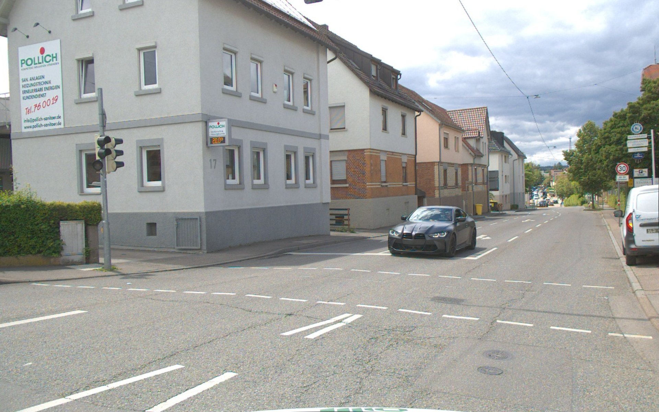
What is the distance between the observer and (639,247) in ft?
41.6

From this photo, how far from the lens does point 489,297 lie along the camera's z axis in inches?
359

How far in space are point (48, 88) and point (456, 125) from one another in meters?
38.6

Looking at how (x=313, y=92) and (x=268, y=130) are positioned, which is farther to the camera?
(x=313, y=92)

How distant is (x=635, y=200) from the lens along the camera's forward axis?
12.8 meters

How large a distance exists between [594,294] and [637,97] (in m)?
42.6

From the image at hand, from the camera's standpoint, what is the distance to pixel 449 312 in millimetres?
7870

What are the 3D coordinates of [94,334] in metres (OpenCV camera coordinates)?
(-2.81, 1.47, 6.47)

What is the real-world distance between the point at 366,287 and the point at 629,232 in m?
7.05

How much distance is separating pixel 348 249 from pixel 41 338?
1307cm

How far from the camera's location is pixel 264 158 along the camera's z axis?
21.1m

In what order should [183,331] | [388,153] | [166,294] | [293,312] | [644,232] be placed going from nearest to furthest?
[183,331], [293,312], [166,294], [644,232], [388,153]

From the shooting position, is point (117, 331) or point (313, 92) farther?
point (313, 92)

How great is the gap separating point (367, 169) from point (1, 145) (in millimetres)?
18082

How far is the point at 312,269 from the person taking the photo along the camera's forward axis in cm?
1299

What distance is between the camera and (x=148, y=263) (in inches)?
601

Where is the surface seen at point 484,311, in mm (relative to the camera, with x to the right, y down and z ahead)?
(2142, 1478, 7922)

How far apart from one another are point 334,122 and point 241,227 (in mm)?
14021

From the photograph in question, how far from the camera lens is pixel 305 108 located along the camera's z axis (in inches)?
952

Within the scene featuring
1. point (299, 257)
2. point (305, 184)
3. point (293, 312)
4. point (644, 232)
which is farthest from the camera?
point (305, 184)

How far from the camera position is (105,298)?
30.7 feet

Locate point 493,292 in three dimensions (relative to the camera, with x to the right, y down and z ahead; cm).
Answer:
(278, 149, 970)
